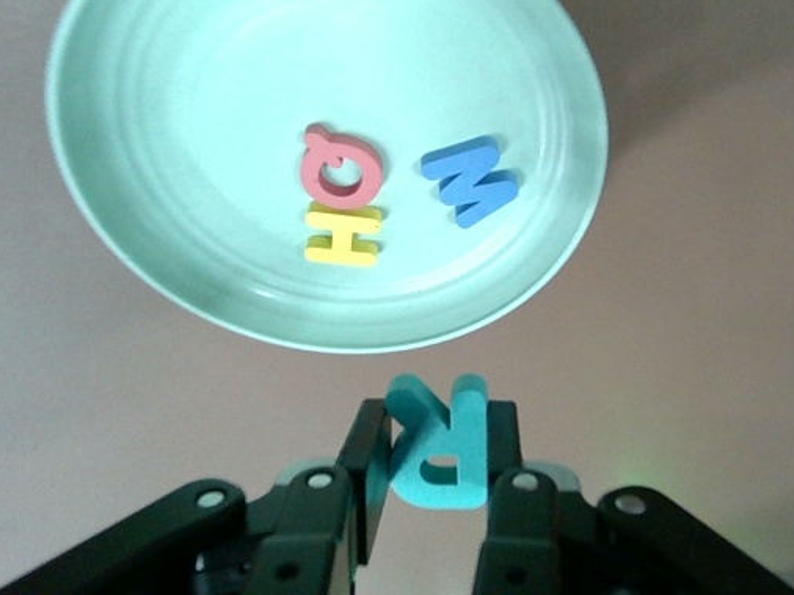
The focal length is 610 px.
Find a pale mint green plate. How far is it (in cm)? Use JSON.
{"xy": [270, 10], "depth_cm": 21.0}
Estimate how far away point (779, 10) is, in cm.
22.7
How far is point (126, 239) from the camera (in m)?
0.24
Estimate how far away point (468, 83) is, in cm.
23.3
